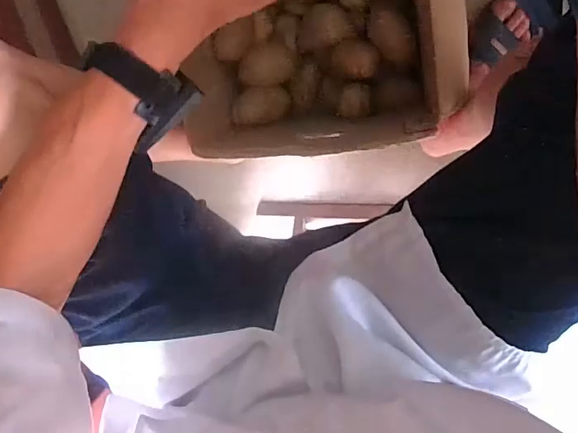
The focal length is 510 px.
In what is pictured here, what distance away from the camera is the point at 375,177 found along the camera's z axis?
0.753 metres

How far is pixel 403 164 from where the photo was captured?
745mm

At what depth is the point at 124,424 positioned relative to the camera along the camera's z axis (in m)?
0.310

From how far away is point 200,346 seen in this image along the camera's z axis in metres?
0.388

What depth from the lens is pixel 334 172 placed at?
76.1 centimetres

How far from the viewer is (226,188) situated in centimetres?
78.1

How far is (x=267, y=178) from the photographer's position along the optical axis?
781 mm

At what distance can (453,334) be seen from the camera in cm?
38.7

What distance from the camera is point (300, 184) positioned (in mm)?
775

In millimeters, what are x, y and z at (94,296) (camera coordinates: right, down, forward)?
(-159, 69, 395)
